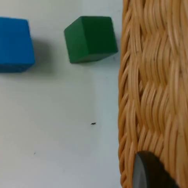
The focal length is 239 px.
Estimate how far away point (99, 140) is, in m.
0.36
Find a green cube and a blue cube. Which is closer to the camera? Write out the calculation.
Green cube: at (90, 38), depth: about 31.6 cm
Blue cube: at (4, 43), depth: about 26.3 cm
Compare the depths: 26.3 < 31.6
Closer: blue cube
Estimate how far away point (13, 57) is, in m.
0.27
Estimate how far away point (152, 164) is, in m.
0.10
